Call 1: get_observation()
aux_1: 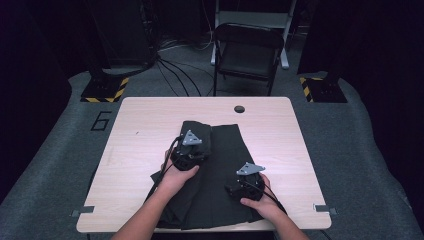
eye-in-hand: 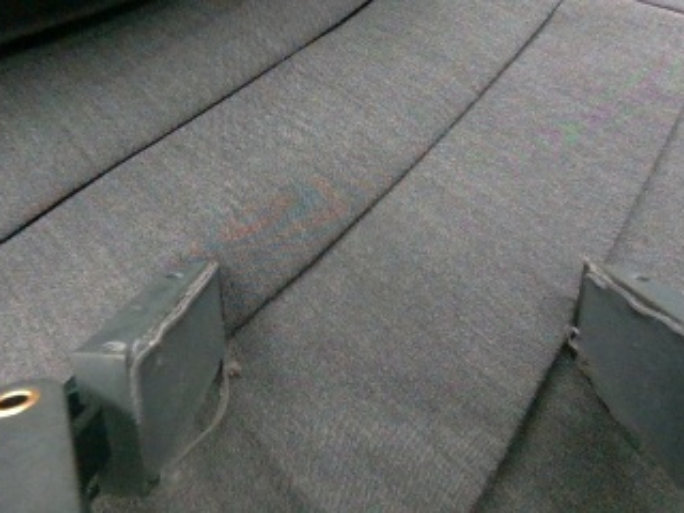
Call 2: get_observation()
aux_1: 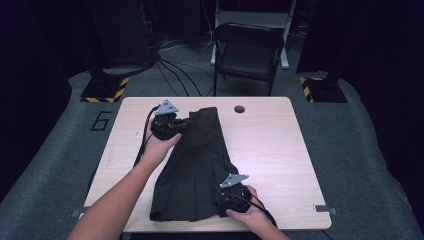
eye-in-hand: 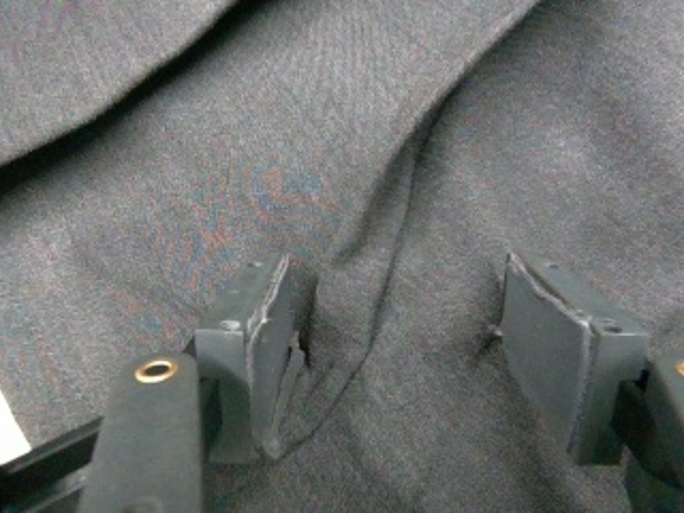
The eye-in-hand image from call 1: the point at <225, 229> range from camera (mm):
103
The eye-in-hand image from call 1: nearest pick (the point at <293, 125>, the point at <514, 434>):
point at <514, 434>
